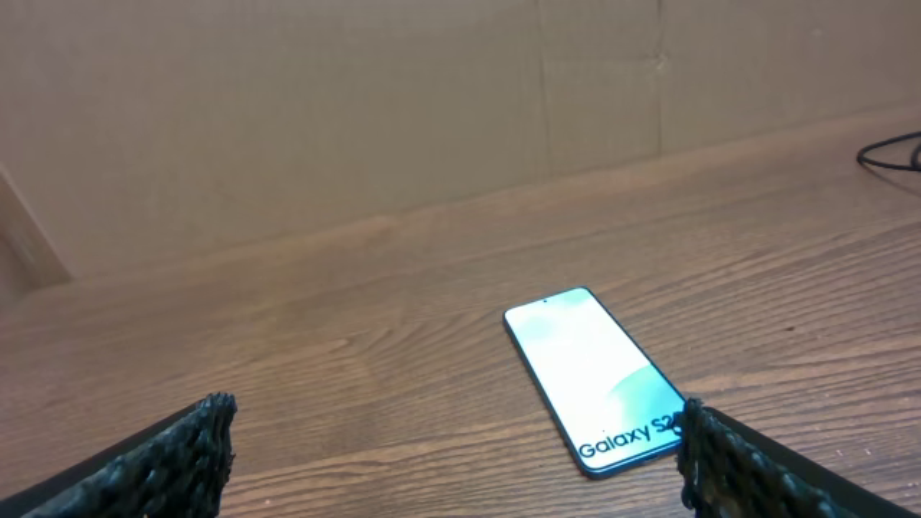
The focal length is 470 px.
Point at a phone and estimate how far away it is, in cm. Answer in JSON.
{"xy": [615, 402], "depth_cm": 28.4}
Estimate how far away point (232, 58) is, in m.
0.516
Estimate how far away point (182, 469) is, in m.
0.080
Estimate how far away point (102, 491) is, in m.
0.063
